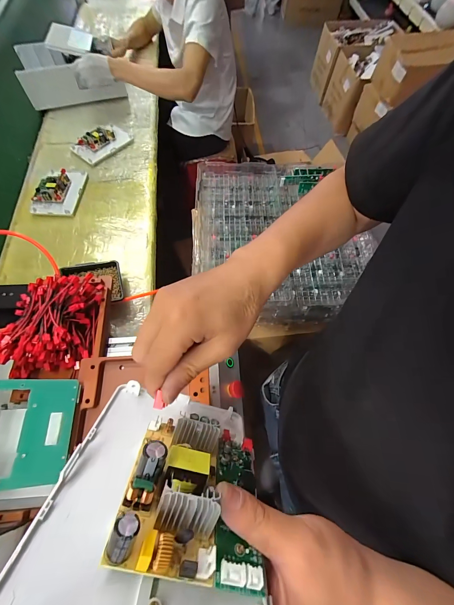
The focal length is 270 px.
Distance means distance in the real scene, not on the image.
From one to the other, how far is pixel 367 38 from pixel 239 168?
7.668ft

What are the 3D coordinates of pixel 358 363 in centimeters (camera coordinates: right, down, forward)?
(12.4, 5.7, 25.3)

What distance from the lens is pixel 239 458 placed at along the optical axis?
0.22 m

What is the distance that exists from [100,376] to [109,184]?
2.231 feet

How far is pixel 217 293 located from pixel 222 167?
1.773ft

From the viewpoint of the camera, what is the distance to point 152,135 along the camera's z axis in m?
0.97

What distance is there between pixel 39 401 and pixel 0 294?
452 millimetres

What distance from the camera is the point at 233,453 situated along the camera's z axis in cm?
22.1

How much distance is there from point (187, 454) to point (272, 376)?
43.3 cm

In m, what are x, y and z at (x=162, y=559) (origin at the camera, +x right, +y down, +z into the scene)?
(-0.034, 0.135, 0.140)

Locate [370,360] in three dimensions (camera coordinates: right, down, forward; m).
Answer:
(0.133, 0.054, 0.247)

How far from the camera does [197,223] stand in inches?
22.90

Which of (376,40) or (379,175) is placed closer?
(379,175)

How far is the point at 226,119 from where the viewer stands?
1195mm

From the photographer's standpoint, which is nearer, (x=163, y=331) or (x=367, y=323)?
(x=163, y=331)

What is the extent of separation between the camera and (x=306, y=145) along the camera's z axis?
216.1 centimetres

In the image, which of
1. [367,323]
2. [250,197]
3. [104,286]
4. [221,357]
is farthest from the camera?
[250,197]

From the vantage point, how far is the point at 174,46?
1093 mm

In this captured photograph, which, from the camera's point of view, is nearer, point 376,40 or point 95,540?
point 95,540

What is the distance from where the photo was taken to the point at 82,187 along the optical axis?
82.6 centimetres

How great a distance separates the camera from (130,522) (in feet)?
0.44

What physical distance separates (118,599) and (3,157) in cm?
128.1

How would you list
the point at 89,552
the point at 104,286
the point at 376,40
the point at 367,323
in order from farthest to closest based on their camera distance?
1. the point at 376,40
2. the point at 104,286
3. the point at 367,323
4. the point at 89,552
